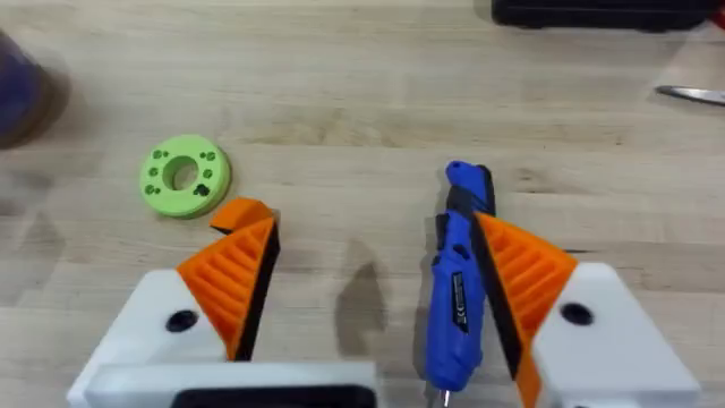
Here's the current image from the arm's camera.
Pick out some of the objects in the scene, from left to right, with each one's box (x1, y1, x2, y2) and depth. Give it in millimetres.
dark blue round container: [0, 33, 44, 146]; 432 mm
green plastic ring: [139, 135, 231, 219]; 419 mm
blue electric screwdriver: [425, 161, 495, 407]; 339 mm
silver metal blade: [656, 85, 725, 105]; 432 mm

